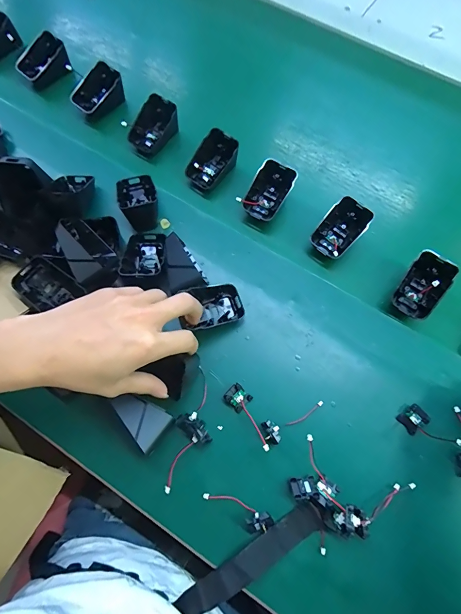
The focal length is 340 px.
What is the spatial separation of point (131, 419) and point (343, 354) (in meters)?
0.222

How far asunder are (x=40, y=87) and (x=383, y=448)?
0.634 metres

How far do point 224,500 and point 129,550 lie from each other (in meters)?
0.168

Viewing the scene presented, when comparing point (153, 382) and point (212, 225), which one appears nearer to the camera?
point (153, 382)

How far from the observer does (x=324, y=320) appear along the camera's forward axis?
1.224 ft

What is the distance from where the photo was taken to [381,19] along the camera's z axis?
1.832 ft

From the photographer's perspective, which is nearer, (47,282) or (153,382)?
(153,382)

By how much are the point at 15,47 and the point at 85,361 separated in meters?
0.519

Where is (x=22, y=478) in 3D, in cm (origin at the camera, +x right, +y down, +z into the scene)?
(-22.9, 18.9, 37.4)

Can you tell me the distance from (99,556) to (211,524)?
0.579 ft

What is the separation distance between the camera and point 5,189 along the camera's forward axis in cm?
37.3

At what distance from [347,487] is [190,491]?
14.7 cm

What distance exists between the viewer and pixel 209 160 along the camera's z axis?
1.428 feet

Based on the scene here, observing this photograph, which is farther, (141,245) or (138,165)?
(138,165)

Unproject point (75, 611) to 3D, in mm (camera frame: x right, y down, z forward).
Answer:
(-145, 286, 319)

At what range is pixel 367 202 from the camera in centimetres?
43.8

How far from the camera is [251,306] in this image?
1.256 ft

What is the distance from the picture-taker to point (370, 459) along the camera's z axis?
0.328 metres

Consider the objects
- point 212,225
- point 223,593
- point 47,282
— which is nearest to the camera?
point 223,593

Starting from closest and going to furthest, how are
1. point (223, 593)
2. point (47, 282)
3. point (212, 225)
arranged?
point (223, 593), point (47, 282), point (212, 225)

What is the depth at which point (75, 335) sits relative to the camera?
244 mm

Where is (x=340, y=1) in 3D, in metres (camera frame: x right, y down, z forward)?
(0.185, -0.512, 0.568)

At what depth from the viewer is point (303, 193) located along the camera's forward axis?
443 mm
